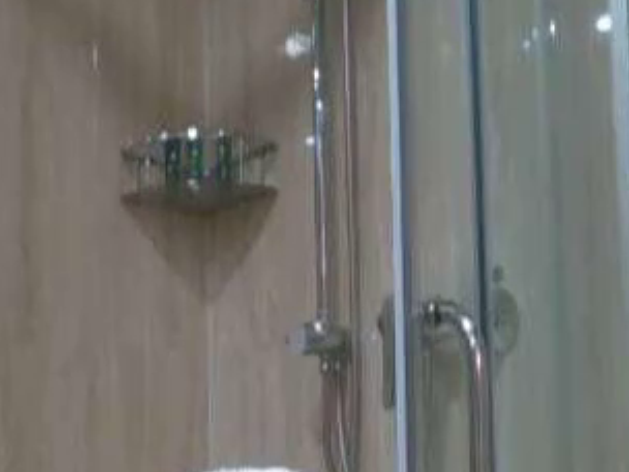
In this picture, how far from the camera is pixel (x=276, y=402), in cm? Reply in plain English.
Pixel (x=276, y=402) sits 127.8 cm from the camera.
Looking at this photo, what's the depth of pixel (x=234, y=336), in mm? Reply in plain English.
In this image, the depth of pixel (x=234, y=336) is roughly 1374 mm.
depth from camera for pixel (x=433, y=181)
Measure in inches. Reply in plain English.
The depth of pixel (x=433, y=181) is 22.1 in.
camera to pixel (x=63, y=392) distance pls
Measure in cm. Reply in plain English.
From the viewpoint of this photo, pixel (x=63, y=392) is 117.0 cm away.
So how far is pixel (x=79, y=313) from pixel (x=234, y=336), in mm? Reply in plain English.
Measured in 3D, the distance from pixel (x=79, y=313) to pixel (x=234, y=336) is 320 mm.
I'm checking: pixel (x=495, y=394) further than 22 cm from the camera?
yes
